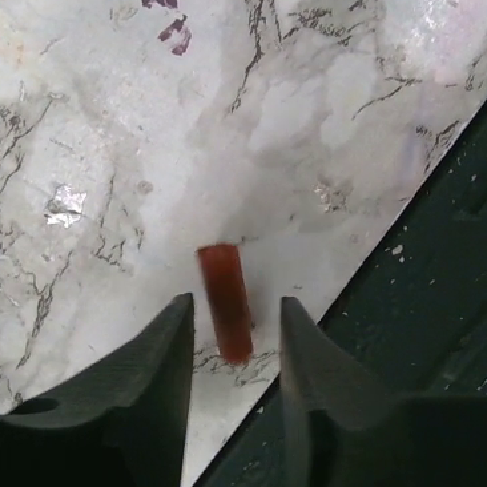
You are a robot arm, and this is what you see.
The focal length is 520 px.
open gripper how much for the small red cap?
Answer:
A gripper closing on the small red cap needs an opening of about 1.3 cm.
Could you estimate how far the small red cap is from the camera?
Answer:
The depth at the small red cap is 16.6 cm.
